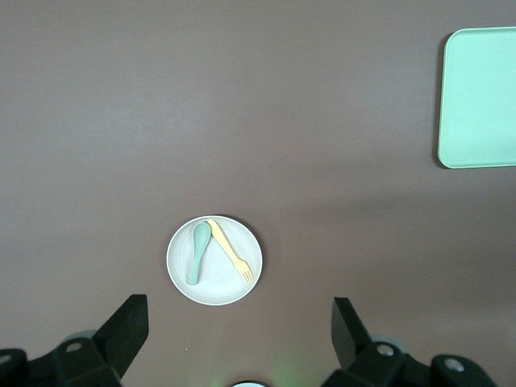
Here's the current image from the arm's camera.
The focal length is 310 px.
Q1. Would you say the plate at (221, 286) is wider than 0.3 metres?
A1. no

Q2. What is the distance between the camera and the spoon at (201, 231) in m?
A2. approximately 0.652 metres

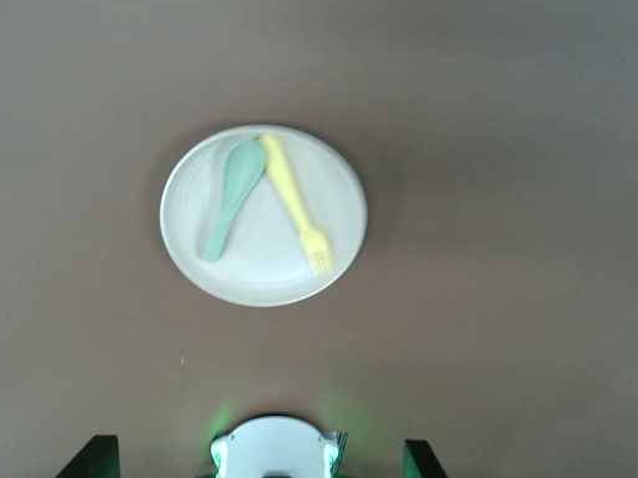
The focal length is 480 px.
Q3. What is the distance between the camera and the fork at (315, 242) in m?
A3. approximately 0.498 metres

